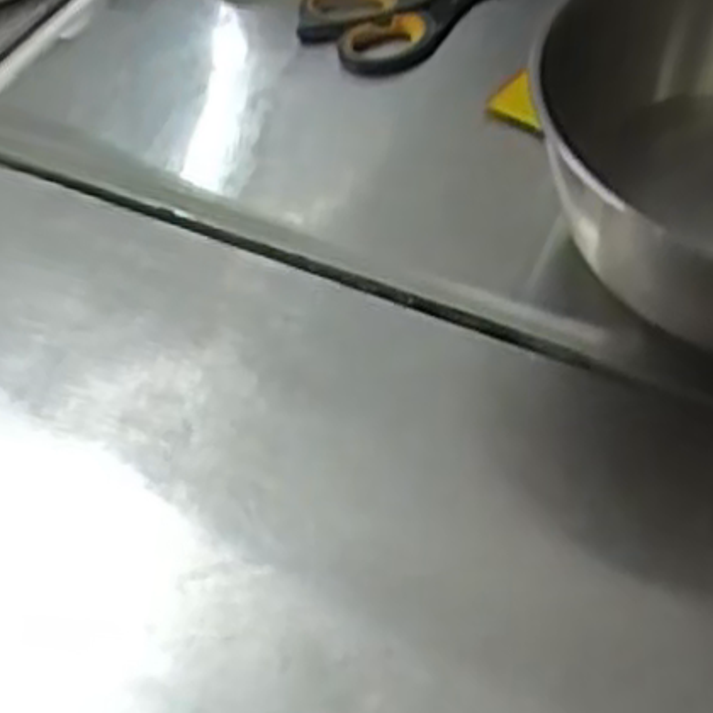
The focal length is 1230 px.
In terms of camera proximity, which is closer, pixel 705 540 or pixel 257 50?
pixel 705 540

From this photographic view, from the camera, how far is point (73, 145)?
0.643 meters

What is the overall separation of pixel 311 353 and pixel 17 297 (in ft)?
0.513

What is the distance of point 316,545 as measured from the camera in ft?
1.539

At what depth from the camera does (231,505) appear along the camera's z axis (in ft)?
1.578

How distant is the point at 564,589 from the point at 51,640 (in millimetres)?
195

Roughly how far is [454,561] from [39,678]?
0.530 feet

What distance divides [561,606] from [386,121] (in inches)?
11.41

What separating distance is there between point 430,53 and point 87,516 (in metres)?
0.308

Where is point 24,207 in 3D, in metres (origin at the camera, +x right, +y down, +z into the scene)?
(-0.172, -0.077, 0.634)

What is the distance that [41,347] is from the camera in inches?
22.26

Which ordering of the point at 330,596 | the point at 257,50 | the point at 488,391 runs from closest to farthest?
the point at 330,596 → the point at 488,391 → the point at 257,50

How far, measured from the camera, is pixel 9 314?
582 mm

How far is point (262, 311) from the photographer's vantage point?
0.555 m

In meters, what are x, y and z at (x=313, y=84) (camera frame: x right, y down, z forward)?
(-0.023, -0.140, 0.642)

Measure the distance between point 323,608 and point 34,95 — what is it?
0.364m

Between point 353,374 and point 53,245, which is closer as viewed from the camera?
point 353,374

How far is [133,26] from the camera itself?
68.5 cm

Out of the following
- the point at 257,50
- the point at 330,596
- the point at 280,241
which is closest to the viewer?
the point at 330,596

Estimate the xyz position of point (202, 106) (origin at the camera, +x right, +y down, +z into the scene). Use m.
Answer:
(-0.076, -0.124, 0.612)

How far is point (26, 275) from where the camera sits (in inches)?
23.37

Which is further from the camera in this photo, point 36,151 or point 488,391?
point 36,151

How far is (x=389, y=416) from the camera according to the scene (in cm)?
50.6
